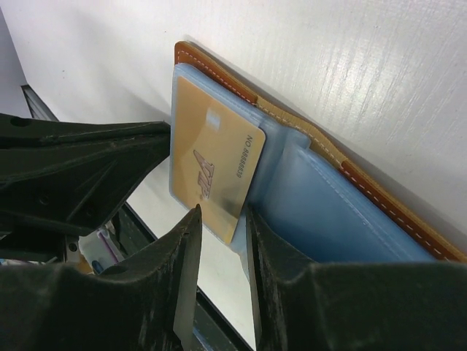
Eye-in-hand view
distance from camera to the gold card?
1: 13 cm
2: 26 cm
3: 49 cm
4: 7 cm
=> 1: 13 cm
